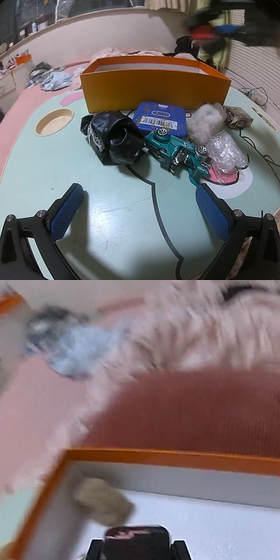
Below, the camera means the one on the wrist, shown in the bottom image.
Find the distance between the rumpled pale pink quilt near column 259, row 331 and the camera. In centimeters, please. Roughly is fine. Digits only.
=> 49
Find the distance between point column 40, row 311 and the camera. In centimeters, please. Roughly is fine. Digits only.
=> 136
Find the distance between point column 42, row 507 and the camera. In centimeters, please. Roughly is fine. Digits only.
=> 24
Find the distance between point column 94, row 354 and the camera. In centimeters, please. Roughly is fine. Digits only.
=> 94
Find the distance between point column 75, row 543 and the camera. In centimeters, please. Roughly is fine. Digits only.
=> 25
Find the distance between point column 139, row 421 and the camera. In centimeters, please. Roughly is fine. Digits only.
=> 32
